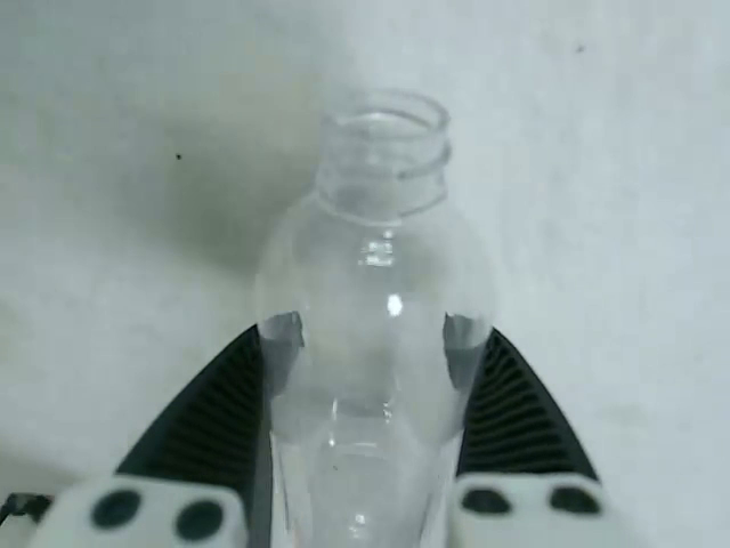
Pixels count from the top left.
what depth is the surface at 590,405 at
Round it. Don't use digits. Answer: fifteen centimetres
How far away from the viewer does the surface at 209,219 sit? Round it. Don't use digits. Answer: thirteen centimetres
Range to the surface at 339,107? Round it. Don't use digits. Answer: eleven centimetres
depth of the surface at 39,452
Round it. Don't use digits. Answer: eighteen centimetres
